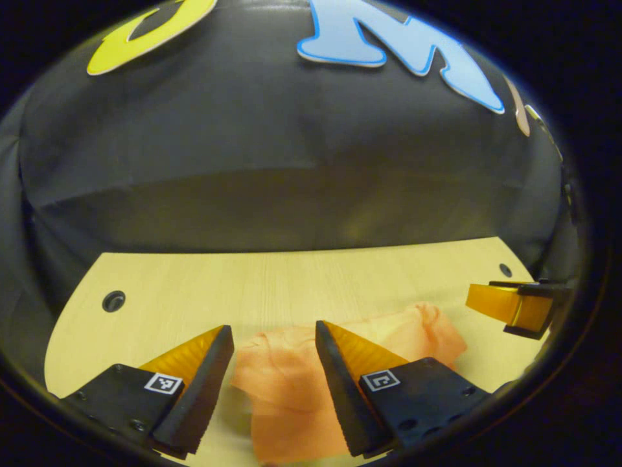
- Could you estimate how far pixel <345, 113> is from the camera? Roughly is fine.
- Maybe 249 millimeters.
- What's the range from the camera to the pale wooden tabletop @ <260, 285>? Roughly is fine.
- 334 millimeters, roughly.
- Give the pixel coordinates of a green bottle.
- I can't answer that: there isn't a green bottle in the photo.
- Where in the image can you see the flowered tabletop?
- I don't see any flowered tabletop in this image.
